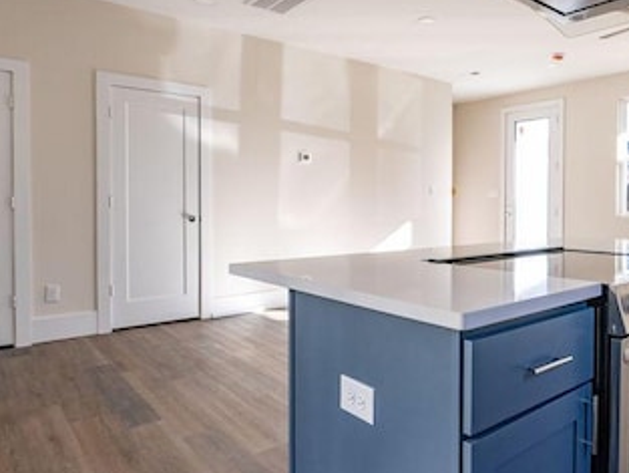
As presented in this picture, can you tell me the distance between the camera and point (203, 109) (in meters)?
4.92

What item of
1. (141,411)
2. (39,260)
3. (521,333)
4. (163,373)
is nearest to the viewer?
(521,333)

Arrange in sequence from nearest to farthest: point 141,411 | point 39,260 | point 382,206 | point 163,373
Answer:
point 141,411, point 163,373, point 39,260, point 382,206

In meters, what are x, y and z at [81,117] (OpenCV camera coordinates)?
(-1.70, -0.93, 4.49)

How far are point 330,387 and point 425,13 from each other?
11.9ft

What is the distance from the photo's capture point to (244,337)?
14.4ft

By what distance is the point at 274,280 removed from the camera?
4.40 ft

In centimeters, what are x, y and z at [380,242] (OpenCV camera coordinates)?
(83, 6, 611)

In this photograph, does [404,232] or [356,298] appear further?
[404,232]

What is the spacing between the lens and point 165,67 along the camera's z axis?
4751 mm

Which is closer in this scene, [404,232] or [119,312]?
[119,312]

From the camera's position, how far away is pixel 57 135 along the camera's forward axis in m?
4.43

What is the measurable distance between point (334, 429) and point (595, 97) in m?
6.05

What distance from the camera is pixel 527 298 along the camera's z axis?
3.17ft

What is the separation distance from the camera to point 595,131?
19.1 ft

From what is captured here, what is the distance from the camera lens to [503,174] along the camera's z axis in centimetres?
720

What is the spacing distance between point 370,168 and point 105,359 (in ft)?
10.6

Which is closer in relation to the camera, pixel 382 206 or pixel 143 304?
pixel 143 304

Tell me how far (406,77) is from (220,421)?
463 centimetres

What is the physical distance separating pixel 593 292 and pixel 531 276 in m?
0.17

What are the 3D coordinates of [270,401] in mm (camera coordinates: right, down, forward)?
(-196, 886, 3010)

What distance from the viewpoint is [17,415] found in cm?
307

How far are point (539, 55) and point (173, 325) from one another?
4379 mm
